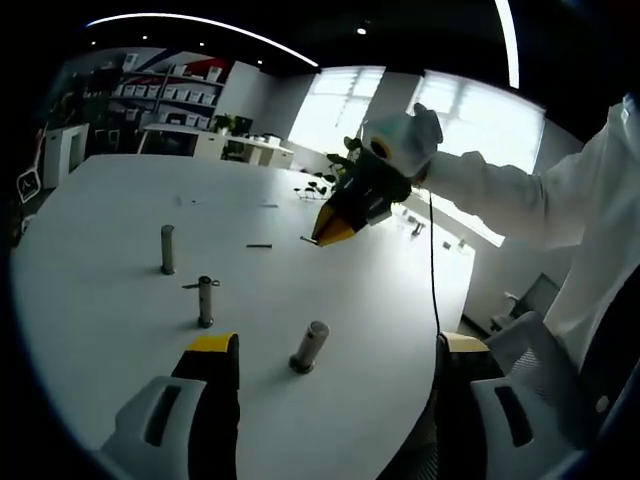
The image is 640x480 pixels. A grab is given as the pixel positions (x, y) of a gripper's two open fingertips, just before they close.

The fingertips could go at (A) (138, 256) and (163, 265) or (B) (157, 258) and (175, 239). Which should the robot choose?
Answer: B

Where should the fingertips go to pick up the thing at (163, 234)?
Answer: [[154, 249], [181, 248]]

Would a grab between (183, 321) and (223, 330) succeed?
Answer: No

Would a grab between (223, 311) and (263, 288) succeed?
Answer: No

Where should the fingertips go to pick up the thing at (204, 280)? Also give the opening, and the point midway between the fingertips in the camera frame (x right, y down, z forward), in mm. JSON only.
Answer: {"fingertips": [[198, 291], [218, 311]], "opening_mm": 36, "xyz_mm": [-130, 59, 186]}

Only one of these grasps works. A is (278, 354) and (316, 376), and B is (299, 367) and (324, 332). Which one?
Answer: B

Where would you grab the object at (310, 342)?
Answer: [[284, 334], [333, 359]]

